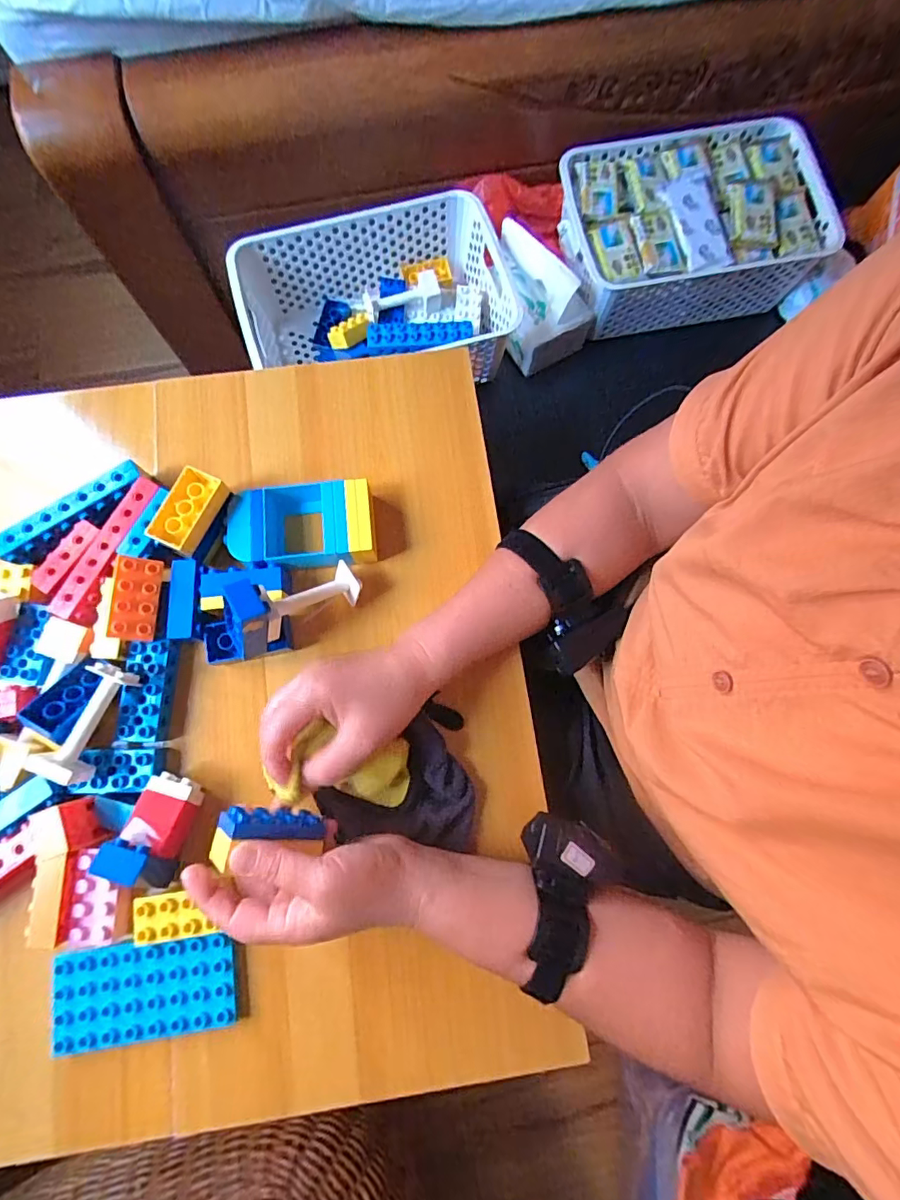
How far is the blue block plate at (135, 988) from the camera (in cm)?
36.9
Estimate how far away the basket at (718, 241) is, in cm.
65.9
